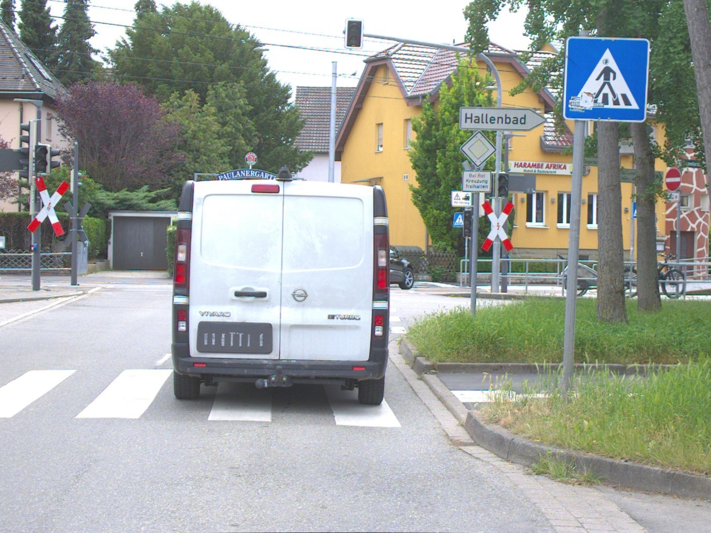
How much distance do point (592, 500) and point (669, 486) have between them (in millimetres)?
455

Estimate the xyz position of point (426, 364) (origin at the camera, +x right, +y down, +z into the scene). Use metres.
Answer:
(0.80, 1.08, 16.98)

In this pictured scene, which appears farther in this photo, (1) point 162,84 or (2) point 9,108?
(1) point 162,84

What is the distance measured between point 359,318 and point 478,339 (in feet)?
13.7

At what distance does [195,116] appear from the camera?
233 feet

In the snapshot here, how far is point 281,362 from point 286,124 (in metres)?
63.7

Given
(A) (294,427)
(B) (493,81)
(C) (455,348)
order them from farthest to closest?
1. (B) (493,81)
2. (C) (455,348)
3. (A) (294,427)

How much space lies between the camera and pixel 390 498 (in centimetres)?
879

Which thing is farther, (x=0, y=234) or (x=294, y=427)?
(x=0, y=234)

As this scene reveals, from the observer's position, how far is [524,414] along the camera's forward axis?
37.1ft

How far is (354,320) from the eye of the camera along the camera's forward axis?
12.4 meters

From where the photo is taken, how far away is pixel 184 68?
248 feet

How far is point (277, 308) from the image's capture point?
12.3 m

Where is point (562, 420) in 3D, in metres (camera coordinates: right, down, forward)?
(1.46, 1.08, 10.76)

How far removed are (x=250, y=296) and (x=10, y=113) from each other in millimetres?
56227

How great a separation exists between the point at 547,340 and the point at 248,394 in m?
4.05

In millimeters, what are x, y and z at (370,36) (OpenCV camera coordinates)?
(362, -5435, 36227)

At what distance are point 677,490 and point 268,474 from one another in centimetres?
250

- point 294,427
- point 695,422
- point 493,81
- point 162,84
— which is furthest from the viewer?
point 162,84

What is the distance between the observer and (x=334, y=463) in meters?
10.1

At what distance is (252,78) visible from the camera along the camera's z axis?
75.3m

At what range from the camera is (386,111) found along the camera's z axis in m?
70.6
